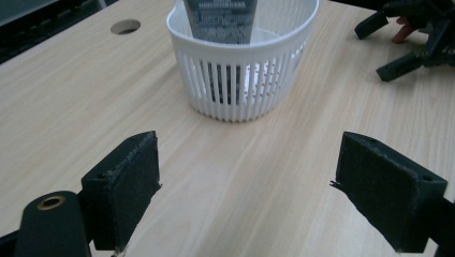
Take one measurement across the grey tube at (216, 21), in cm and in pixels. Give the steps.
Actual span ≈ 5.1 cm
Opposite edges: (189, 21), (253, 21)
Span in the image = 253 - 189 = 64 px
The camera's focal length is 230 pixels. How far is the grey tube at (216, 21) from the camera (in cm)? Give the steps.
Depth = focal length × actual span / span in the image = 230 × 5.1 / 64 = 18.3 cm
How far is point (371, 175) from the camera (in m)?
0.08
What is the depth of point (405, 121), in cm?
25.7
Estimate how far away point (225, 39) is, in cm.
19.2
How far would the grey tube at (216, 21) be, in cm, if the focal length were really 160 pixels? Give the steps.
Depth = focal length × actual span / span in the image = 160 × 5.1 / 64 = 12.8 cm
